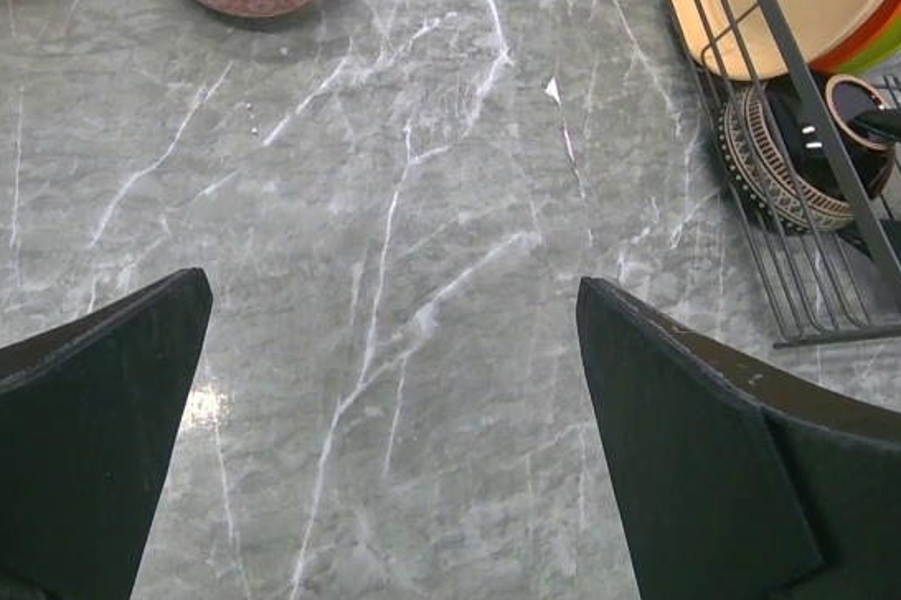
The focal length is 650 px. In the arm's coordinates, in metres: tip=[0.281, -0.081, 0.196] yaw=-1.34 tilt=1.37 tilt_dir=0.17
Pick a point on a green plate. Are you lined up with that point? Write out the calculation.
Green plate: at (898, 30)
Spot straight below the gripper: (294, 419)
Offset right in the picture ≈ 0.345 m
Offset up in the picture ≈ 0.243 m
Picture right, in the arm's axes = (cos(yaw), sin(yaw)) = (cos(-1.34), sin(-1.34)) = (0.229, -0.973)
Picture up, in the arm's axes = (-sin(yaw), cos(yaw)) = (0.973, 0.229)
Move = offset right × picture right + offset up × picture up = 0.345 × (0.229, -0.973) + 0.243 × (0.973, 0.229) = (0.315, -0.280) m
Target = tip + move = (0.281, -0.081) + (0.315, -0.280) = (0.596, -0.361) m
Distance to move = √(0.315² + (-0.280)²) = 0.421 m
Lined up (within 0.02 m)? 0.421 ≥ 0.02, so no
